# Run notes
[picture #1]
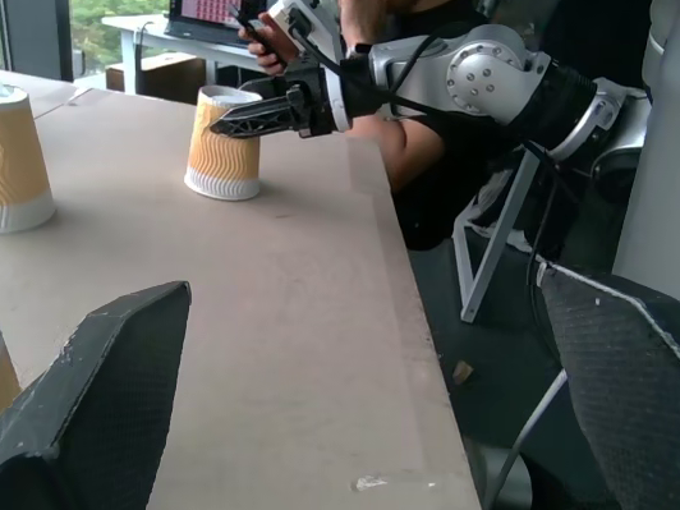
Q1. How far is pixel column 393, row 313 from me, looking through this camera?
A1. It's about 13.3 inches away.

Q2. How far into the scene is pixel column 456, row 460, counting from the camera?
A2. Its depth is about 9.6 inches.

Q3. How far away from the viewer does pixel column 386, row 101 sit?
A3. About 15.8 inches.

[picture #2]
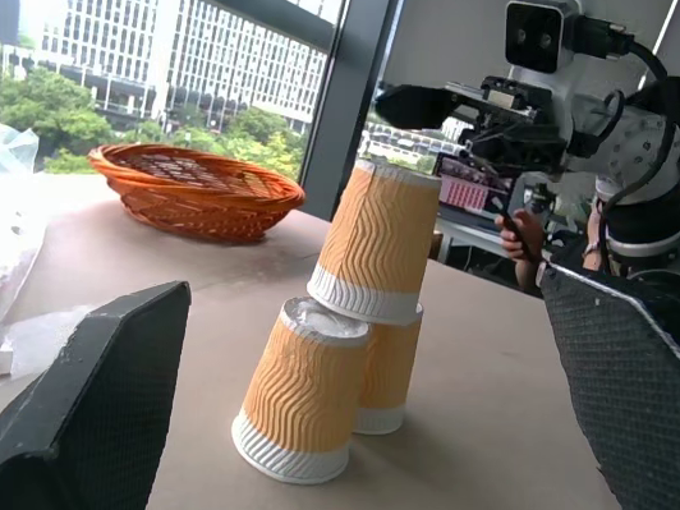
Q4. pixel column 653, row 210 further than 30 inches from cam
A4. no

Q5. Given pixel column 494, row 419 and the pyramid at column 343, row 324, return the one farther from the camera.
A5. It's pixel column 494, row 419.

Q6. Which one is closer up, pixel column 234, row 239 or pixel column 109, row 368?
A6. It looks like pixel column 109, row 368 is nearer.

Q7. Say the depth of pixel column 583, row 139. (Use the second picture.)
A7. 14.6 inches from the camera.

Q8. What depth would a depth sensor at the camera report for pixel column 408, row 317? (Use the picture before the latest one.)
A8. Around 13.3 inches.

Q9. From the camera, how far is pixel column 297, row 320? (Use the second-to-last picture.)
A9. It's roughly 12.2 inches from the lens.

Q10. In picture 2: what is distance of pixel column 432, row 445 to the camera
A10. I'd say 12.9 inches.

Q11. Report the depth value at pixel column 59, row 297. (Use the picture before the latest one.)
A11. The camera is 11.2 inches from pixel column 59, row 297.

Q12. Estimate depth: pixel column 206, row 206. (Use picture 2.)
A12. Close to 22.5 inches.

